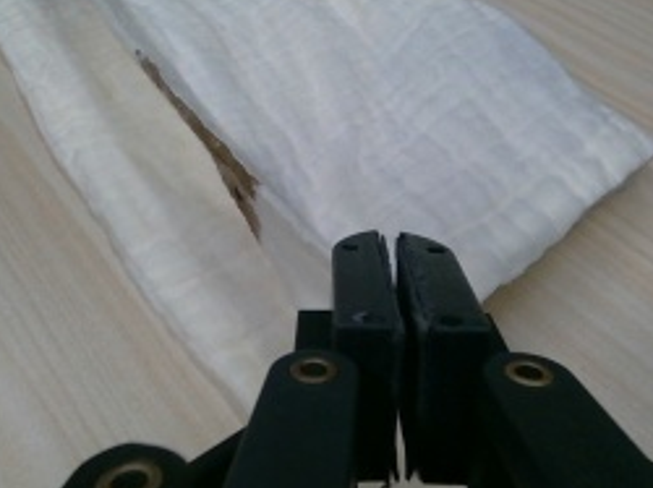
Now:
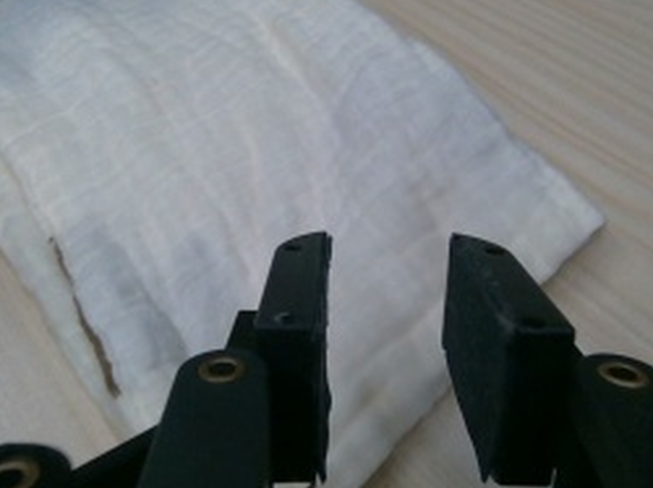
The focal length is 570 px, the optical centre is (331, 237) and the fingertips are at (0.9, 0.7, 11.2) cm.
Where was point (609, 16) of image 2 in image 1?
out of view
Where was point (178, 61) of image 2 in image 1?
[244, 9]
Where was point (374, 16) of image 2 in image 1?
out of view
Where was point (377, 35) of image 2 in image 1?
out of view
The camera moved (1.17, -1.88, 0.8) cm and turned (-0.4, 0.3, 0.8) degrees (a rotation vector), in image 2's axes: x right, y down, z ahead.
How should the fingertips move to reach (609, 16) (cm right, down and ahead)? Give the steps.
Match in image 1: out of view, so can't triangulate
Depth ≈ 22.2 cm
Right of the camera ≈ 11.0 cm
Down from the camera ≈ -8.7 cm
Offset = (right, down, depth) - fingertips = (11.0, -8.7, 22.2) - (0.9, 0.7, 11.2) = (10.1, -9.4, 11.0) cm
Between the fingers? no
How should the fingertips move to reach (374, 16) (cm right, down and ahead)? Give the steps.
Match in image 1: out of view, so can't triangulate
Depth ≈ 21.4 cm
Right of the camera = (x - centre x) × depth / focal length = (374 - 331) × 21.4 / 570 = 1.6 cm
Down from the camera = (y - centre y) × depth / focal length = (16 - 237) × 21.4 / 570 = -8.3 cm
Offset = (right, down, depth) - fingertips = (1.6, -8.3, 21.4) - (0.9, 0.7, 11.2) = (0.7, -9.0, 10.2) cm
Between the fingers? no
